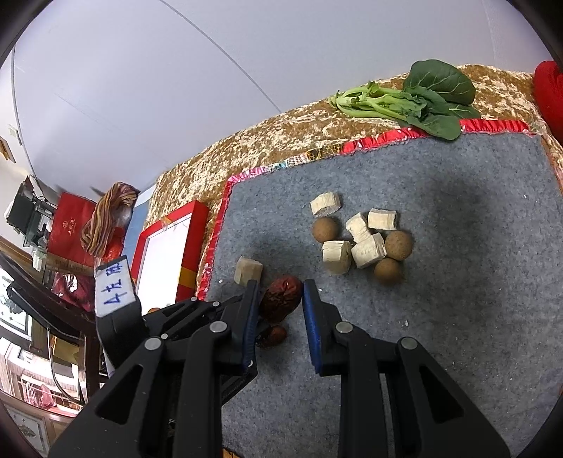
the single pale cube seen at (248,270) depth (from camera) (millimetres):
217
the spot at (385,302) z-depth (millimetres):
150
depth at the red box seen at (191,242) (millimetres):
297
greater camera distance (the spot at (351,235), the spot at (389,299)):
spot at (351,235)
